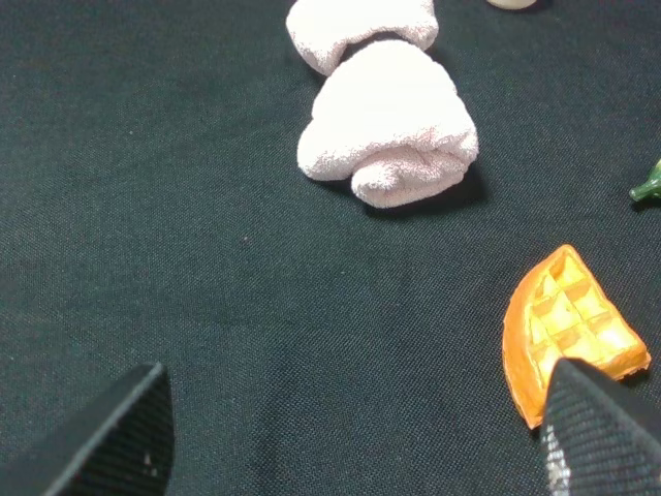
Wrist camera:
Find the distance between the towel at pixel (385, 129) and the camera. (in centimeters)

~36.2 cm

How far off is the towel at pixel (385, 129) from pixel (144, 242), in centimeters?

~16.5 cm

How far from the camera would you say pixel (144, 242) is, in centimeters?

~39.3 cm

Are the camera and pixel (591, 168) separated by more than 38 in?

no

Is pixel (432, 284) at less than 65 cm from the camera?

yes

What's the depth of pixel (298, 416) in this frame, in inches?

~13.2 in

